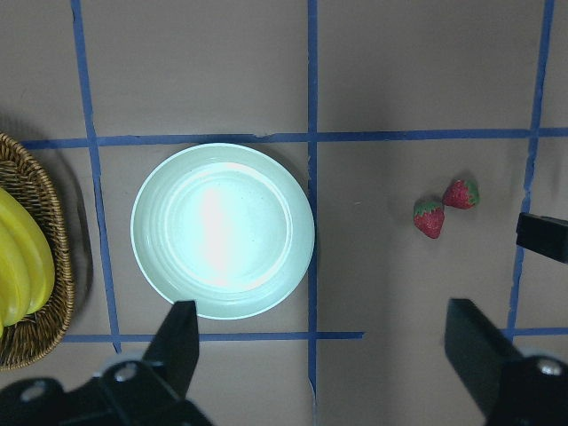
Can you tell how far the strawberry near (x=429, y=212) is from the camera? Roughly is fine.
~44 centimeters
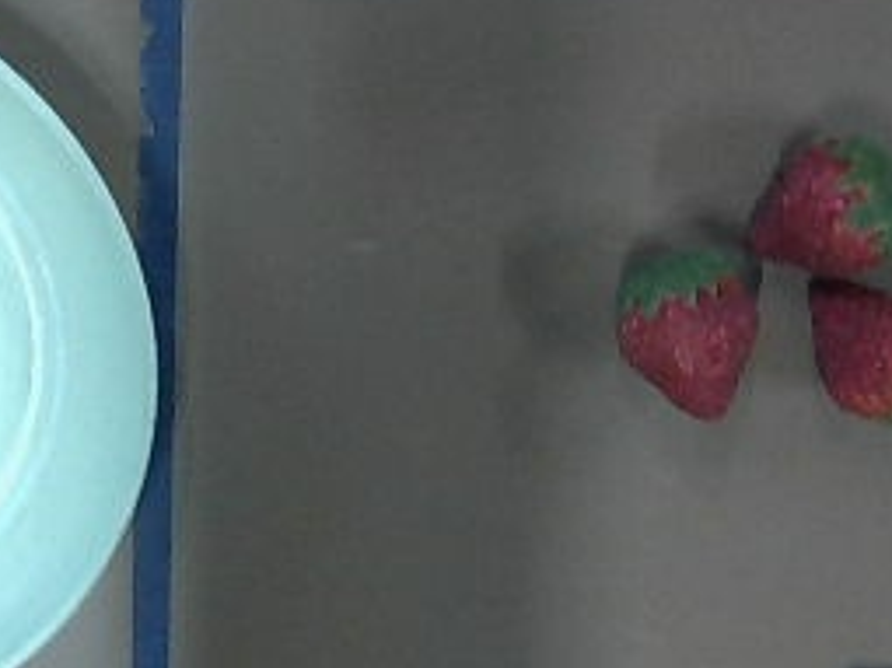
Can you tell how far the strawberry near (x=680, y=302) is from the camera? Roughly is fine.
~38 centimeters
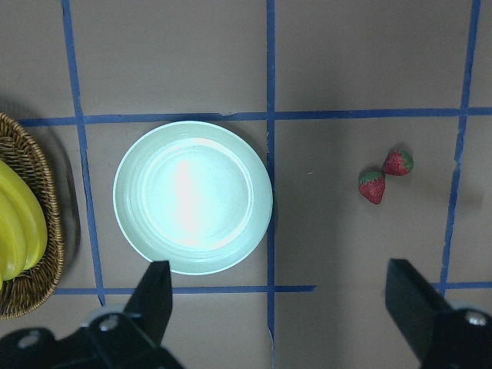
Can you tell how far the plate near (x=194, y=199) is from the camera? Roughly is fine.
~47 centimeters
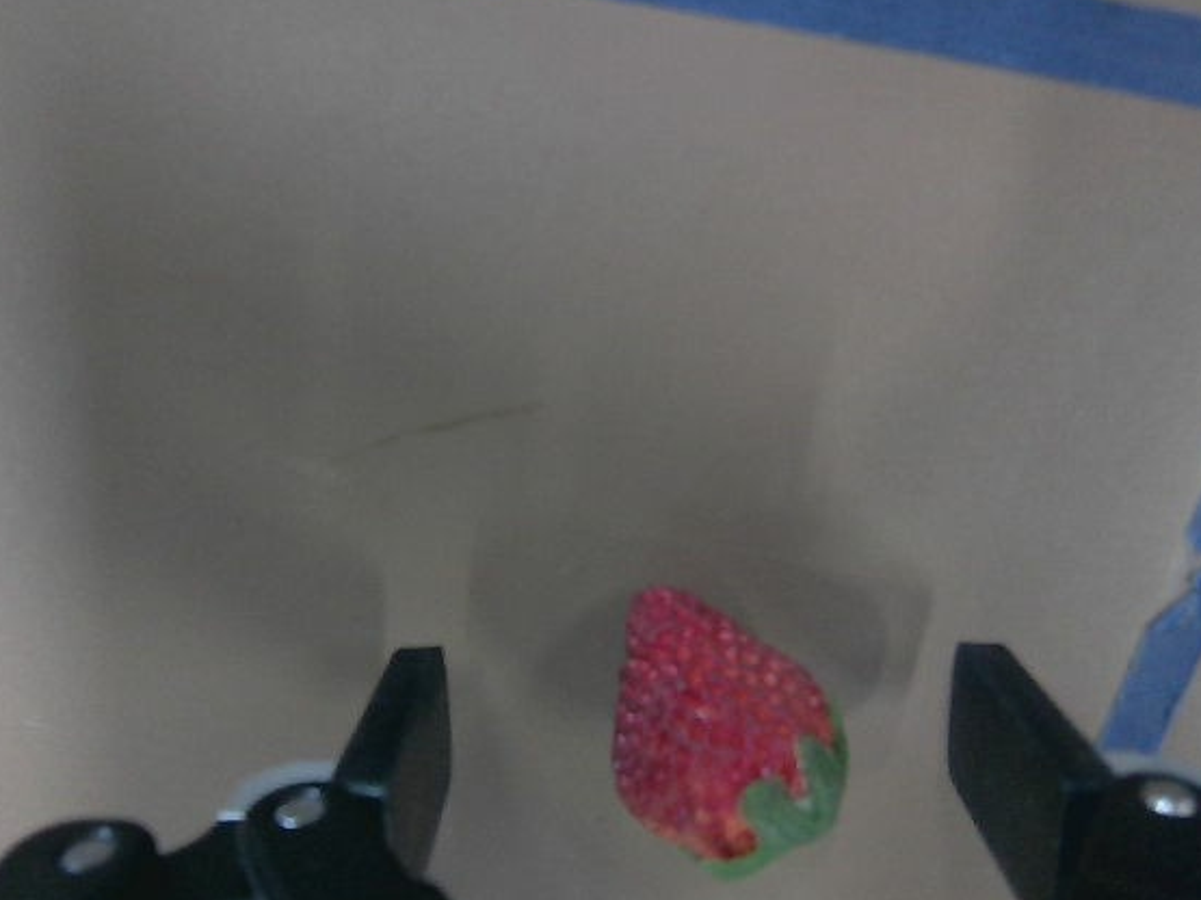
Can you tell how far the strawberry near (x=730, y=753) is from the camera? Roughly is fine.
~13 centimeters
